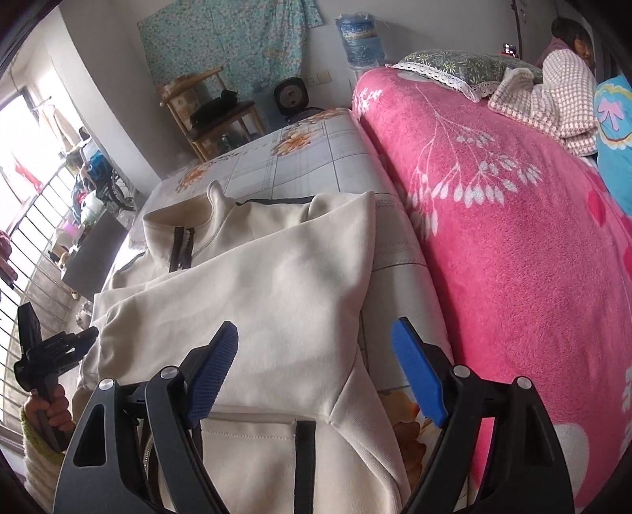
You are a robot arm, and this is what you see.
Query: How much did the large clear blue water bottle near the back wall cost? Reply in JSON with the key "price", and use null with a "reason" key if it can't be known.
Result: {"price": null, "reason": "The photo doesn't show what the bottle cost."}
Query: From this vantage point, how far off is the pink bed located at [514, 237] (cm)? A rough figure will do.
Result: 15 cm
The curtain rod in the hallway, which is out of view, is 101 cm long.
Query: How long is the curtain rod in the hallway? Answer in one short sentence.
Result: The curtain rod in the hallway is 101 cm long.
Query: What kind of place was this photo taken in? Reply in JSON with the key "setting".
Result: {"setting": "a bedroom in a home"}
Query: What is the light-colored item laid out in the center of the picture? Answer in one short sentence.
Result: It is a cream-colored jacket or sweatshirt with dark zipper trim.
